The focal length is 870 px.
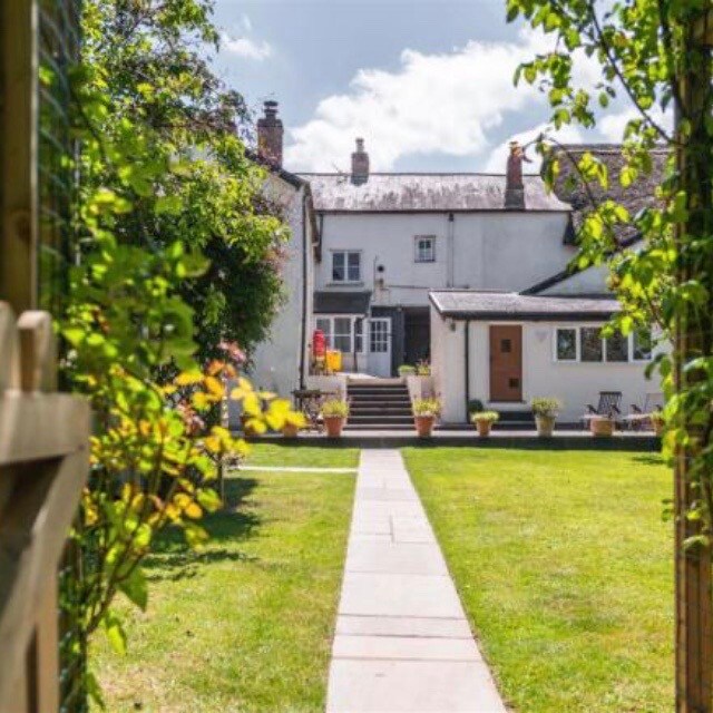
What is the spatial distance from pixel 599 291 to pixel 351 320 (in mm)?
9915

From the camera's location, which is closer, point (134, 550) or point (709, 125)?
point (134, 550)

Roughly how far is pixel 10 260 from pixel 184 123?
9074 mm

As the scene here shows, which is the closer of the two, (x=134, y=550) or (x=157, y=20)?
(x=134, y=550)

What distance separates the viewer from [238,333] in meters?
12.5

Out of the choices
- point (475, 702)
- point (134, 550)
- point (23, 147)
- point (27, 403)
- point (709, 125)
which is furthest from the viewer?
point (475, 702)

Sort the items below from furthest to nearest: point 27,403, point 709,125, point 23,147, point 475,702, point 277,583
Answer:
point 277,583
point 475,702
point 709,125
point 23,147
point 27,403

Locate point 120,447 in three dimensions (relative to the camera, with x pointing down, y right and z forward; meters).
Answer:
(0.25, -0.66, 2.44)

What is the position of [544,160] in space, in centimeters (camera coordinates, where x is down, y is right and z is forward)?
(-82, 78, 365)

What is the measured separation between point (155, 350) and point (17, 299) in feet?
1.67

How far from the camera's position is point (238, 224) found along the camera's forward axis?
999cm

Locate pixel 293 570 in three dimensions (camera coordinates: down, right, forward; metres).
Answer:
(1.97, -0.58, 8.03)

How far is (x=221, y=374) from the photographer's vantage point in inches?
175

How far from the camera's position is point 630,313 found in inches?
158

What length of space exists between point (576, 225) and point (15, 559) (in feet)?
119

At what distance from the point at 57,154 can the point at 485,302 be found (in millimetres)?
27502

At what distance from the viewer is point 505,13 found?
3.69 m

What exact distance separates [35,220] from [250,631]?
4.95 meters

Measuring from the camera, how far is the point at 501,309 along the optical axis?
27734 millimetres

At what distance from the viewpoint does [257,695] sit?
4.81 metres

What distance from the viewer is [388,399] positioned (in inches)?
1113

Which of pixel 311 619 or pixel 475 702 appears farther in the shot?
pixel 311 619

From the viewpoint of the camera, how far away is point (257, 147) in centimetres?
1188
